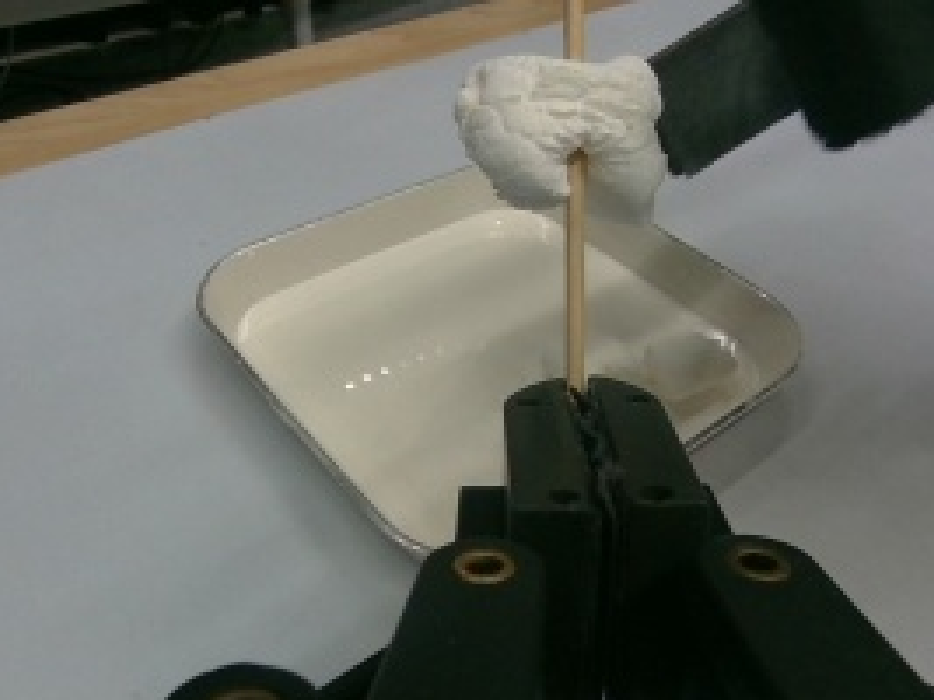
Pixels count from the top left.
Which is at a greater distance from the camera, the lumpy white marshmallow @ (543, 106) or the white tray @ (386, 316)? The white tray.
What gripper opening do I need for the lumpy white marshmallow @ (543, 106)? Approx. 2.4 cm.
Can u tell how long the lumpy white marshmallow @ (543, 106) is Approx. 3.7 cm.
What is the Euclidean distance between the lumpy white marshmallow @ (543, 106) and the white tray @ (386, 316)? Approx. 14.0 cm.
